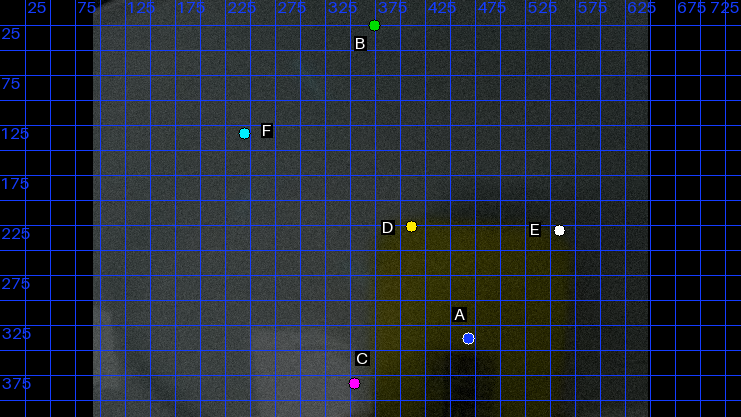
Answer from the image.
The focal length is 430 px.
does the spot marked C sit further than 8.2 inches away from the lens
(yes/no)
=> No.
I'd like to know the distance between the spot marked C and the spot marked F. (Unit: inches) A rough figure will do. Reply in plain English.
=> The segment joining the spot marked C and the spot marked F has a length of 4 inches.
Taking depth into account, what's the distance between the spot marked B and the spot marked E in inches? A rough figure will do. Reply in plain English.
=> The segment joining the spot marked B and the spot marked E has a length of 4 inches.
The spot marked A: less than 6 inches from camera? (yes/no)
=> Yes.
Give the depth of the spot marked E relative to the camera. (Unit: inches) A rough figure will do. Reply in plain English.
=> The depth of the spot marked E is 5 inches.
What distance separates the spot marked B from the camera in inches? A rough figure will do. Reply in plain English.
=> By my estimate, the spot marked B is 6 inches from the camera.
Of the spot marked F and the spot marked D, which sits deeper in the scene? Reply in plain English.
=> Out of the spot marked F and the spot marked D, the one further from the camera is the spot marked F.
